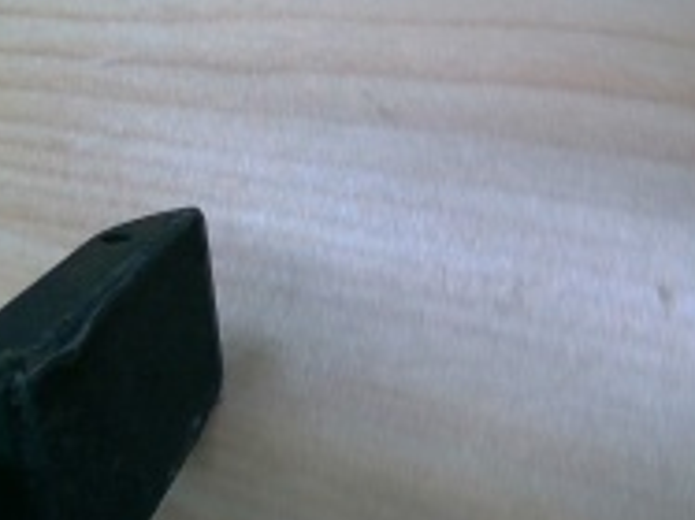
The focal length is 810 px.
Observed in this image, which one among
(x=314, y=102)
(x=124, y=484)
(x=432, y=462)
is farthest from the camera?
(x=314, y=102)

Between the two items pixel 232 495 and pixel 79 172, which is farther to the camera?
pixel 79 172

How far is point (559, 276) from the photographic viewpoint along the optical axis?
0.103 m

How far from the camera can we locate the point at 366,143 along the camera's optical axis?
0.116m

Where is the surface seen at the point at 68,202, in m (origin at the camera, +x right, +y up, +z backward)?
(-0.037, 0.008, -0.119)

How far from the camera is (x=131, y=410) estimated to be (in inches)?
2.97

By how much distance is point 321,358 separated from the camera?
0.341 feet

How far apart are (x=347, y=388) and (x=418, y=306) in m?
0.014

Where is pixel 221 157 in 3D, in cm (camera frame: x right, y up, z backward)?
(-1.7, 1.5, -11.9)

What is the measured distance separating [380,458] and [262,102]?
5.5 centimetres

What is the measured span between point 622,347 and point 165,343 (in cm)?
5.4

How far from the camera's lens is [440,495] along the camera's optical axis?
3.73 inches

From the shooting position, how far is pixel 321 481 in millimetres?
98

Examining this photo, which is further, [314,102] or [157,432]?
[314,102]

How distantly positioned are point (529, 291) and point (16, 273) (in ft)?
0.222

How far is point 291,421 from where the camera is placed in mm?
101

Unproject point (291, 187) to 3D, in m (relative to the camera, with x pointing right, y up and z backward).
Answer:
(-0.007, 0.010, -0.115)

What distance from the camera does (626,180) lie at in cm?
10.7

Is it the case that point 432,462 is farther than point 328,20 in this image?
No

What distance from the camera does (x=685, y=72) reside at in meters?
0.113

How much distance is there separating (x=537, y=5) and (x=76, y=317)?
0.086 meters

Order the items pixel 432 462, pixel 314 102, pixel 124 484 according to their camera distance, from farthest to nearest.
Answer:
pixel 314 102
pixel 432 462
pixel 124 484

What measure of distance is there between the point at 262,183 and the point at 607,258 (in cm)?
4.9
